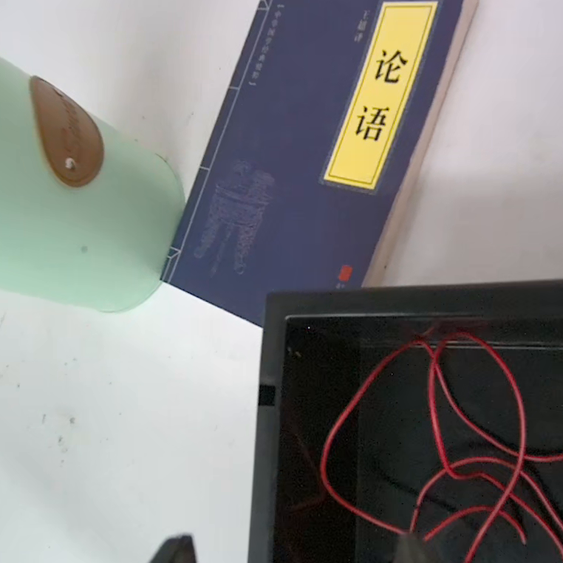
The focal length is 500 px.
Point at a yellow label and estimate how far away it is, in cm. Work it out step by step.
Position in the image: (371, 123)
Edge pixels: (350, 185), (411, 1)
Size in the image = sqrt((411 - 350)**2 + (185 - 1)**2) = 194 px
Actual size ~ 9.2 cm
Depth = focal length * actual size / size in the image = 500 * 9.2 / 194 = 23.7 cm
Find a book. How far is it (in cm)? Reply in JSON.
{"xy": [321, 132], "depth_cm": 26.4}
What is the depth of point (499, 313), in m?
0.145
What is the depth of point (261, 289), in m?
0.262
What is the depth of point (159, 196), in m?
0.292
